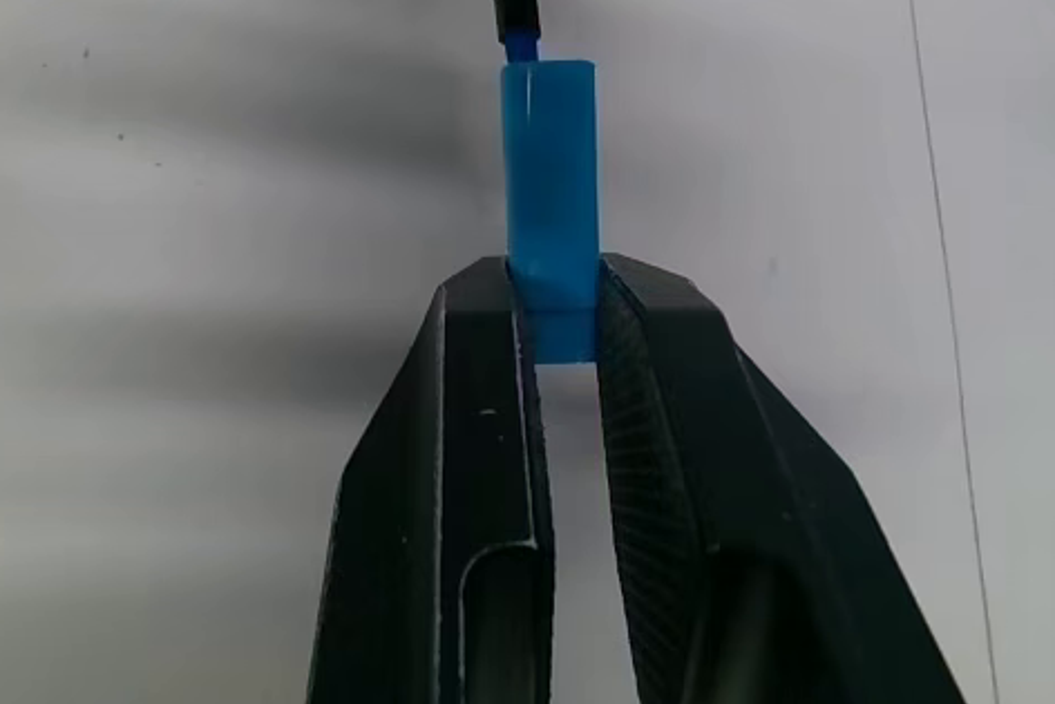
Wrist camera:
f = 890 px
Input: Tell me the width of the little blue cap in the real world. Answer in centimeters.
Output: around 1 cm
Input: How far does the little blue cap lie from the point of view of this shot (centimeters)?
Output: around 10 cm
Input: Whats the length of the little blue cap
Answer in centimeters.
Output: around 3 cm
